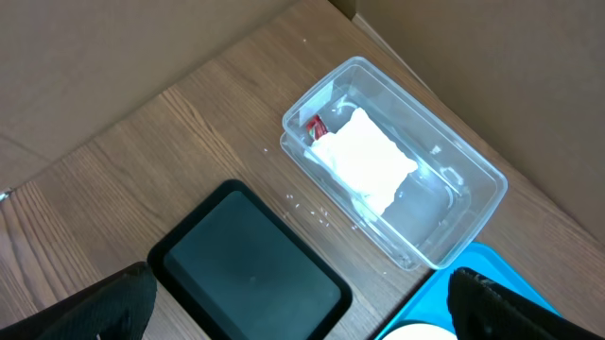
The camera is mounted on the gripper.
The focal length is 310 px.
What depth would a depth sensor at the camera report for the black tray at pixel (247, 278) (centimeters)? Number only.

48.2

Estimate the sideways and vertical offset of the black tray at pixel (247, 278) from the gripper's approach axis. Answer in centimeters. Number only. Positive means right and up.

(-8.9, -29.1)

